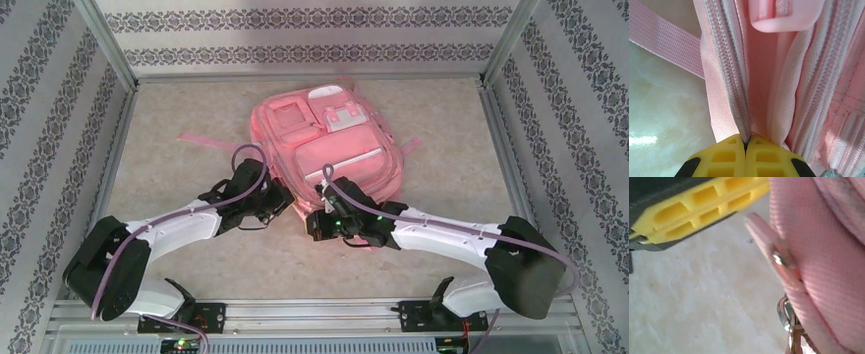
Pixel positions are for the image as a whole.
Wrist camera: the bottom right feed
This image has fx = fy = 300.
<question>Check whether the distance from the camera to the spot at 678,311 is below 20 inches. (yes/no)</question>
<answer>Yes.</answer>
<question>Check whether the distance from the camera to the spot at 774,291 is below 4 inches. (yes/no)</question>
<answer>No.</answer>
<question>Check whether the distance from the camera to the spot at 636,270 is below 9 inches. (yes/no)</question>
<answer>No.</answer>
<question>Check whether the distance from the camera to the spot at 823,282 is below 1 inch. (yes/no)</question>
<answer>No.</answer>
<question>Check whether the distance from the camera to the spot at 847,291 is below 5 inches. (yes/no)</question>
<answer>Yes.</answer>
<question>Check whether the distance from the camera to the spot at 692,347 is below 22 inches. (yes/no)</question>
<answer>Yes.</answer>
